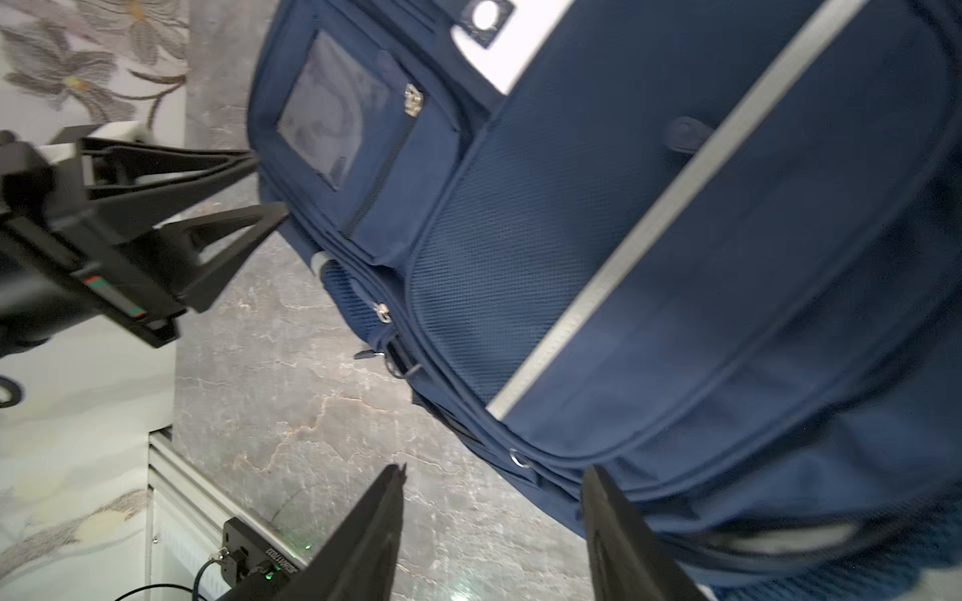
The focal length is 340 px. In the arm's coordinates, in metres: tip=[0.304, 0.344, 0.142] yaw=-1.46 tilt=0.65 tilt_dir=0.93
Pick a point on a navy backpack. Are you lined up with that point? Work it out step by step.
Navy backpack: at (643, 259)
Going straight down, the gripper lands at: (563, 401)
Error right in the image: about 0.033 m
Error up in the image: about 0.064 m
Image right, in the arm's axes = (cos(yaw), sin(yaw)) = (cos(-1.46), sin(-1.46)) = (0.111, -0.994)
Image up, in the arm's axes = (-sin(yaw), cos(yaw)) = (0.994, 0.111)
Move = error right * image right + error up * image up = 0.033 * (0.111, -0.994) + 0.064 * (0.994, 0.111) = (0.067, -0.026) m
Target = tip + move = (0.304, 0.344) + (0.067, -0.026) = (0.371, 0.318) m
Distance to move = sqrt(0.067^2 + (-0.026)^2) = 0.072 m
Lined up (within 0.02 m)? 0.072 >= 0.02, so no
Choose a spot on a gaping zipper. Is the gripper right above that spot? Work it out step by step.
Gaping zipper: at (412, 94)
Going straight down, the gripper lands at: (563, 401)
Error right in the image: about -0.092 m
Error up in the image: about 0.156 m
Image right, in the arm's axes = (cos(yaw), sin(yaw)) = (cos(-1.46), sin(-1.46)) = (0.111, -0.994)
Image up, in the arm's axes = (-sin(yaw), cos(yaw)) = (0.994, 0.111)
Move = error right * image right + error up * image up = -0.092 * (0.111, -0.994) + 0.156 * (0.994, 0.111) = (0.145, 0.109) m
Target = tip + move = (0.304, 0.344) + (0.145, 0.109) = (0.449, 0.453) m
Distance to move = sqrt(0.145^2 + 0.109^2) = 0.181 m
Lined up (within 0.02 m)? 0.181 >= 0.02, so no
